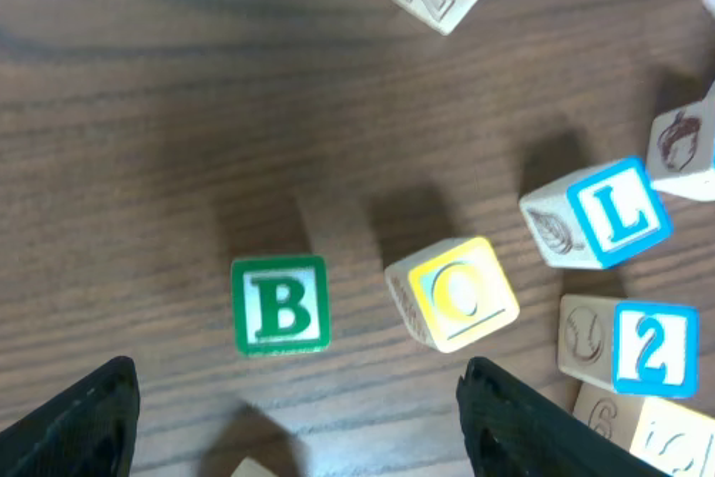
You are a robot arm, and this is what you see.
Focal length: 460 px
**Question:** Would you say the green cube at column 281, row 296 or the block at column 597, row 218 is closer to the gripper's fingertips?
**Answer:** the green cube

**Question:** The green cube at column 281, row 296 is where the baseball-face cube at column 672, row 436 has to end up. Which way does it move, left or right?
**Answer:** left

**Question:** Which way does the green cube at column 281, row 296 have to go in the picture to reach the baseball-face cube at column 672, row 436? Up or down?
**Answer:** down

